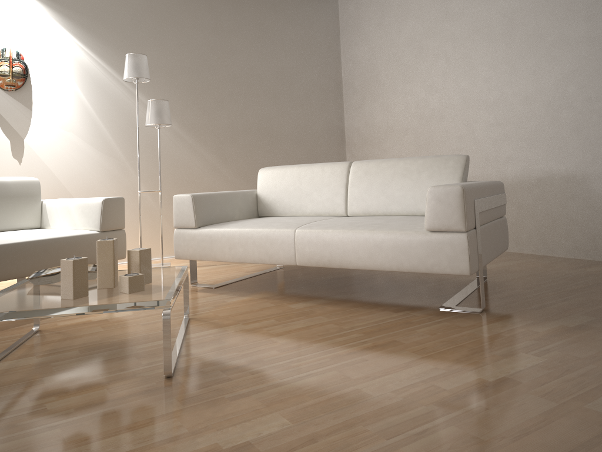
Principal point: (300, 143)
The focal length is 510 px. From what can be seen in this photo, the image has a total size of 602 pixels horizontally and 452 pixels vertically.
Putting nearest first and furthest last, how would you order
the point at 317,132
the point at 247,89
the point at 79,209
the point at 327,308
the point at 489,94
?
the point at 327,308
the point at 79,209
the point at 489,94
the point at 247,89
the point at 317,132

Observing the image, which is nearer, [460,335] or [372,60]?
[460,335]

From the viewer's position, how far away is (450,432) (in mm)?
1251

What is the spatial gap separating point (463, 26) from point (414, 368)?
3389mm

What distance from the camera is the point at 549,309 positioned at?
2.32 metres

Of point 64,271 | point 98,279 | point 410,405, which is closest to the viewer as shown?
point 410,405

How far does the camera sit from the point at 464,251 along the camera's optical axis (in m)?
2.22

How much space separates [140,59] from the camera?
3.97 metres

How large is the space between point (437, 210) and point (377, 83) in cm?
319

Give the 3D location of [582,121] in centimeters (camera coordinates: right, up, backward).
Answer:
(194, 15, -356)

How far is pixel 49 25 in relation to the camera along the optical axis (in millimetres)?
4196

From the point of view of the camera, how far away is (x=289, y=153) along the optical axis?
5.35m

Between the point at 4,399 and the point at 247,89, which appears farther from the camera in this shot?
the point at 247,89

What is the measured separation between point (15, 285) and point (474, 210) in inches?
78.6

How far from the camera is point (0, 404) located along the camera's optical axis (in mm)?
1542

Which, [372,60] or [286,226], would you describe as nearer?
[286,226]

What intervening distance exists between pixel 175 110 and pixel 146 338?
9.34ft

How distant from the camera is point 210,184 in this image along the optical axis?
4840 mm

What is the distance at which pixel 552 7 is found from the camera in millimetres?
3743

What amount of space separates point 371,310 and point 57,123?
9.95ft

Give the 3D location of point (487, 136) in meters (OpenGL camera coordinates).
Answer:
(1.52, 0.06, -4.21)

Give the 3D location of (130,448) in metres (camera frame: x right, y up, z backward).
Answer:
(-0.41, -0.74, -1.25)

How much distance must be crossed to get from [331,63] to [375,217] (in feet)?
10.2
